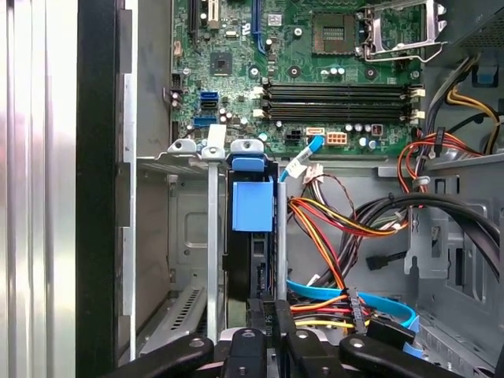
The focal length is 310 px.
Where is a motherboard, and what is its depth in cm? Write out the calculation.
Position in the image: (273, 70)
Endpoints: (172, 78), (420, 78)
Size in pixels = 420 - 172 = 248 px
True size: about 24.2 cm
Depth = focal length * true size / size in pixels = 310 * 24.2 / 248 = 30.2 cm
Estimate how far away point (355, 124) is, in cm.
29.8
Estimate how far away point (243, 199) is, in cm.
16.4
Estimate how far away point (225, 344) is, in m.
0.11
